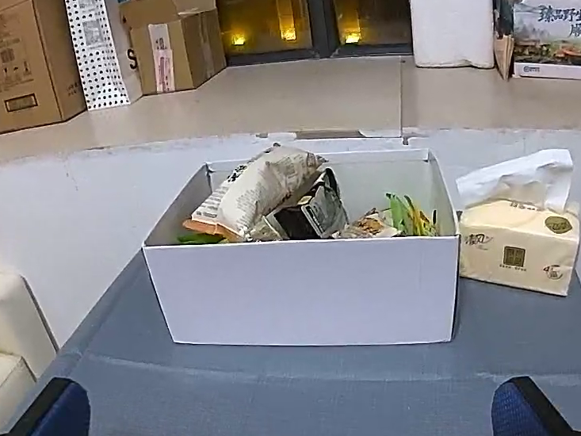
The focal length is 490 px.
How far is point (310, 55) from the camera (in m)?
1.10
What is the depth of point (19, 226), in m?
0.85
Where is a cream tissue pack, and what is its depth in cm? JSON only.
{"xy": [521, 225], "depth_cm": 46.1}
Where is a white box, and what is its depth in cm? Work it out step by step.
Location: (335, 289)
Endpoints: (144, 255), (458, 245)
Apparent size = √((458 - 144)² + (255 - 245)²) = 314 px
Real size ≈ 28.0 cm
Distance = focal length × real size / apparent size = 490 × 28.0 / 314 = 43.7 cm
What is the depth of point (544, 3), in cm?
70.3
